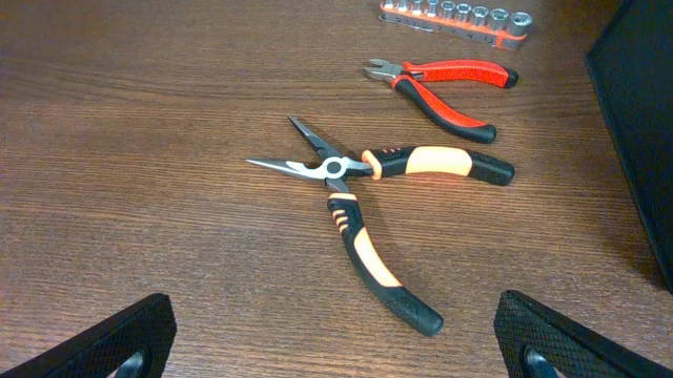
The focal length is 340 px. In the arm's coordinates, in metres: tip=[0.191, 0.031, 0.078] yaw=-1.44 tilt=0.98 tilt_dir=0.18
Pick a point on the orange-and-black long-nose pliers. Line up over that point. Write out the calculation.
Orange-and-black long-nose pliers: pixel (391, 162)
Going straight down, the gripper lands at: (348, 345)
Gap right in the image ≈ 0.028 m
Gap up in the image ≈ 0.101 m
Image right, in the arm's axes = (cos(yaw), sin(yaw)) = (cos(-1.44), sin(-1.44)) = (0.130, -0.991)
Image up, in the arm's axes = (-sin(yaw), cos(yaw)) = (0.991, 0.130)
Move = gap right * image right + gap up * image up = 0.028 * (0.130, -0.991) + 0.101 * (0.991, 0.130) = (0.104, -0.015) m
New position = tip + move = (0.191, 0.031) + (0.104, -0.015) = (0.295, 0.016) m
Length of the move = sqrt(0.104^2 + (-0.015)^2) = 0.105 m
Lined up already (within 0.02 m)? 0.105 >= 0.02, so no
